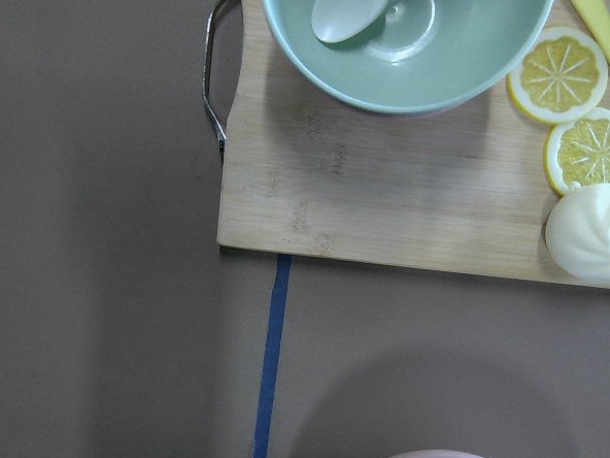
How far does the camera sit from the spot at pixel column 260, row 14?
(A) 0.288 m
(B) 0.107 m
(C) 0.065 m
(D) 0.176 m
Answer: A
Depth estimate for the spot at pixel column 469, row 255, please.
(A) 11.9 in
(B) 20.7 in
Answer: A
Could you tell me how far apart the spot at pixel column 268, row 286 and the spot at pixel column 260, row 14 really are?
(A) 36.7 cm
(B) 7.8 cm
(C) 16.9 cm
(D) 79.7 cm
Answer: C
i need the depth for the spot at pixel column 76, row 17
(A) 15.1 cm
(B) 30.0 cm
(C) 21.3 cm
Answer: B
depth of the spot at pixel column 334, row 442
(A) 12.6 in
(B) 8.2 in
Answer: A
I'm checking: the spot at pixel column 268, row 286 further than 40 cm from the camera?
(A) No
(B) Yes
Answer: A
